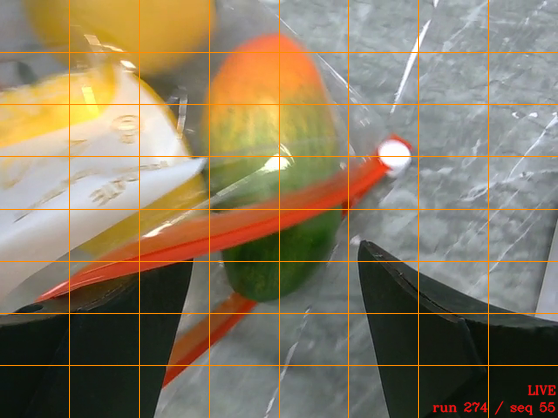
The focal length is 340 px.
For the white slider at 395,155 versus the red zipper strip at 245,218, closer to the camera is the red zipper strip.
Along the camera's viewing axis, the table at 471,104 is 199 mm out.
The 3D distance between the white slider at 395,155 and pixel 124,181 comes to 140 mm.
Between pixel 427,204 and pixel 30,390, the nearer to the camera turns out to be pixel 30,390.
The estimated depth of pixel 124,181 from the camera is 105 mm.
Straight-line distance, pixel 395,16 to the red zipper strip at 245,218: 166 mm.
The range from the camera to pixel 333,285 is 187 mm.
